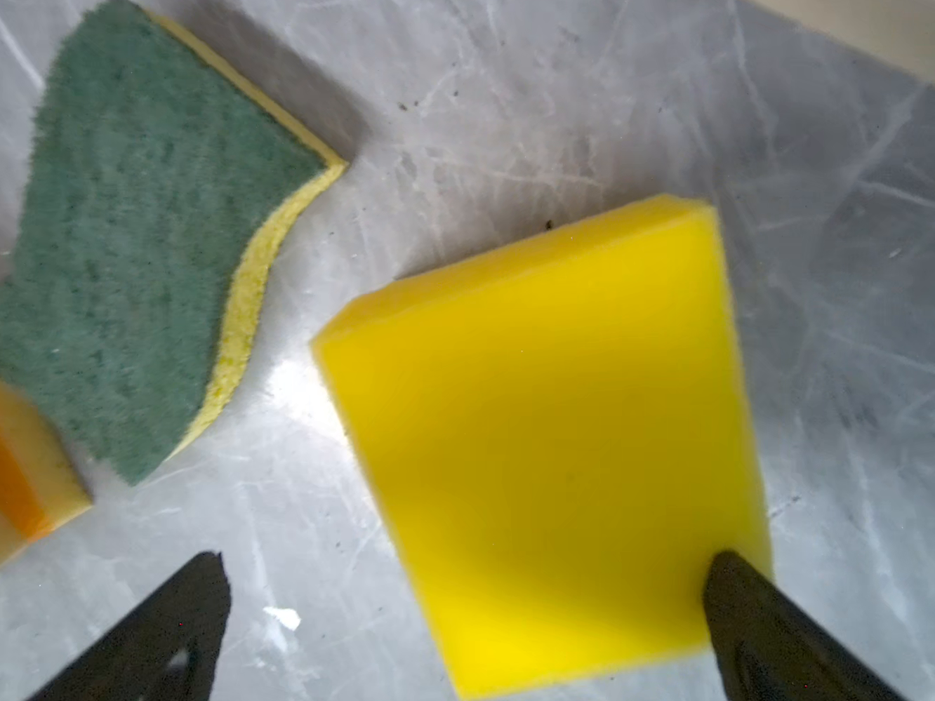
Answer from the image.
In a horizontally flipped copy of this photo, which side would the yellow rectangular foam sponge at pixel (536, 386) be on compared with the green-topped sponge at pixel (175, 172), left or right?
left

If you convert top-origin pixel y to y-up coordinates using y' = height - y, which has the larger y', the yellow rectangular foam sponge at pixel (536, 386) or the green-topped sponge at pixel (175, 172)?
the green-topped sponge

